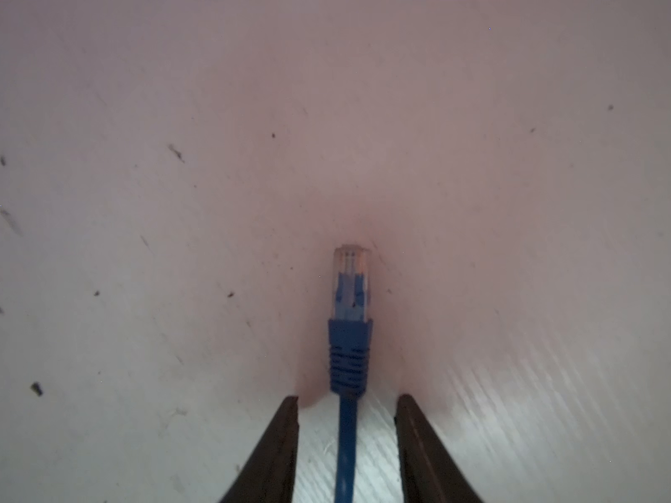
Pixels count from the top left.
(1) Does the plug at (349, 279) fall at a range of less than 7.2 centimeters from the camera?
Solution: No.
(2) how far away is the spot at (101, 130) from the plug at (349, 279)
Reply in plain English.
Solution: A straight line from the plug at (349, 279) to the spot at (101, 130) would be 10.3 centimeters long.
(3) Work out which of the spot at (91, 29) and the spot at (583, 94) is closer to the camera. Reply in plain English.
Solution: Between the spot at (91, 29) and the spot at (583, 94), the one closer to the camera is the spot at (583, 94).
